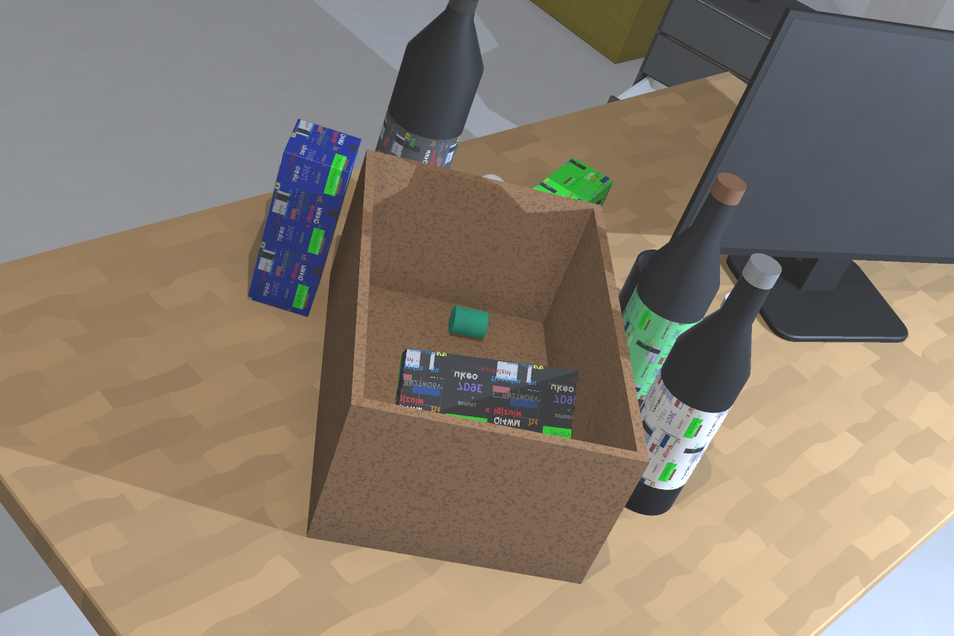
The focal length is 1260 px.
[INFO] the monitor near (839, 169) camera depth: 1.51 m.
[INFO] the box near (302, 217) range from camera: 1.27 m.
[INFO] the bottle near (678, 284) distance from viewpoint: 1.25 m.
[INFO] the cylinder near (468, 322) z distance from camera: 1.38 m.
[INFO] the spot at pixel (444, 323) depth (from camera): 1.40 m.
